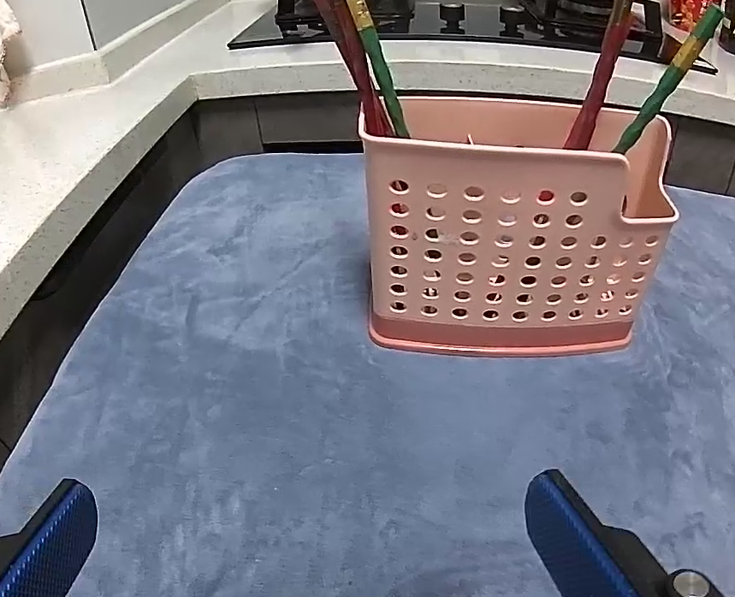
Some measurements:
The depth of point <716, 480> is 25.5 cm.
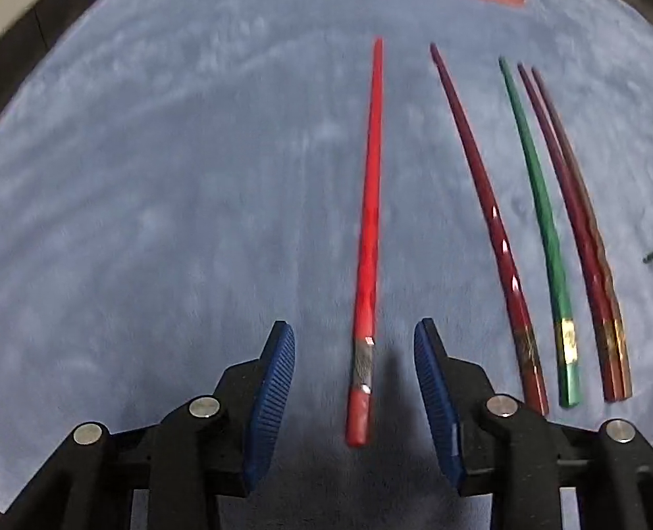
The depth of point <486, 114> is 22.0 cm.
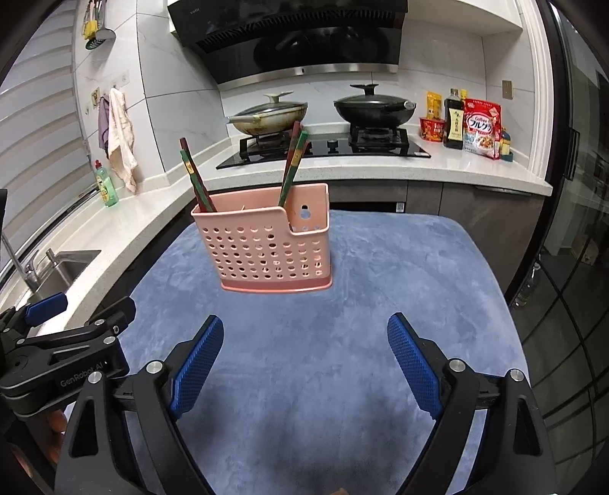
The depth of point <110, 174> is 72.1 cm.
